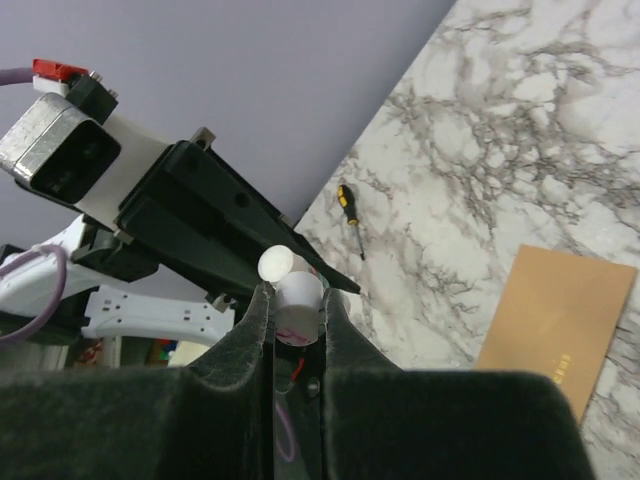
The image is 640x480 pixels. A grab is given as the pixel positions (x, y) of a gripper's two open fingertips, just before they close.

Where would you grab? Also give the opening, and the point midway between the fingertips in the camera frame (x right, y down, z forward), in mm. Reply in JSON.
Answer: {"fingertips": [[346, 226], [354, 181]], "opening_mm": 88, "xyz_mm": [49, -69, 696]}

